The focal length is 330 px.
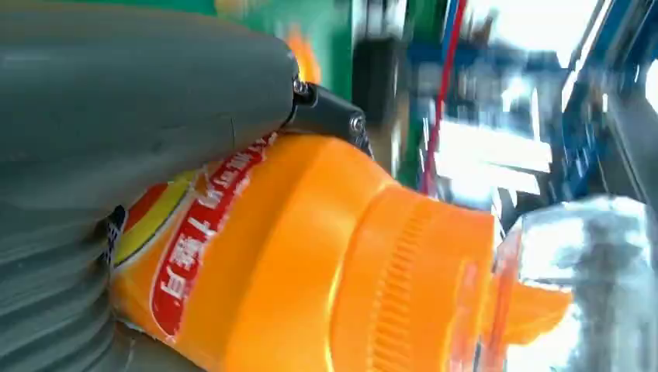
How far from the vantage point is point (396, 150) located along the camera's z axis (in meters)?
0.991
